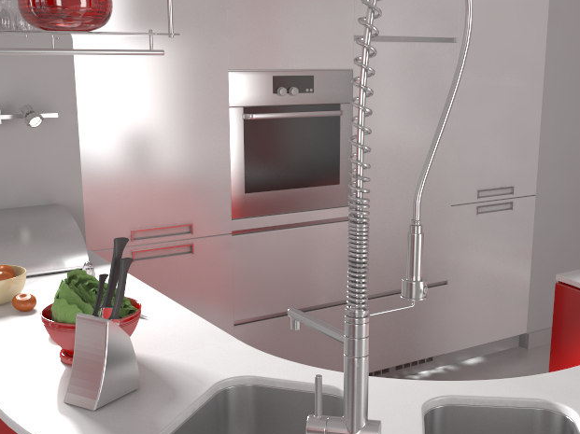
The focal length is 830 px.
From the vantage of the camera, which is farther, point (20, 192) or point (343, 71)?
point (343, 71)

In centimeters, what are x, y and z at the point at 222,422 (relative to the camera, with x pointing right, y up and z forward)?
(-15, -46, 185)

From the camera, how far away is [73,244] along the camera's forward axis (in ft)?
9.14

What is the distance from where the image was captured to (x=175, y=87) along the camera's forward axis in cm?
318

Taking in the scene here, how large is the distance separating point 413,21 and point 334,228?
0.99 meters

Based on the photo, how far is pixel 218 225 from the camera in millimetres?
3374

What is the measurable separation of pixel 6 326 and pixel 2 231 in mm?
594

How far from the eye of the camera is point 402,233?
3.89 meters

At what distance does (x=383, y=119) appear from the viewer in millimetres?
3721

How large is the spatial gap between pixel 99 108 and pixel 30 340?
3.84ft

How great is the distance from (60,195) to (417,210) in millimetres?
1967

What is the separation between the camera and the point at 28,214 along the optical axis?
9.41ft

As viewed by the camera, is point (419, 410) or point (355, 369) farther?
point (419, 410)

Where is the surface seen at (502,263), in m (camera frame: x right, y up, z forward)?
(1.11, -0.24, 4.28)

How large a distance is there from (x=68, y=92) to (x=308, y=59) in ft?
3.30

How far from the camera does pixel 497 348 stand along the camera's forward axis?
4.45 meters

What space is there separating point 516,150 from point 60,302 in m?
2.91

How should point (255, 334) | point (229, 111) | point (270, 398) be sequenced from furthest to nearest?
point (255, 334) → point (229, 111) → point (270, 398)

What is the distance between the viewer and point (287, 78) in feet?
11.3

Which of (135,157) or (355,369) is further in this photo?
(135,157)

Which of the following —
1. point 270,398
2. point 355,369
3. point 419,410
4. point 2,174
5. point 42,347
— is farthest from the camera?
point 2,174

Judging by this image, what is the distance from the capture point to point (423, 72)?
379 centimetres

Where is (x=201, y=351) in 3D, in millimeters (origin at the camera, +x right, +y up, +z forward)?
(-215, -328, 2017)
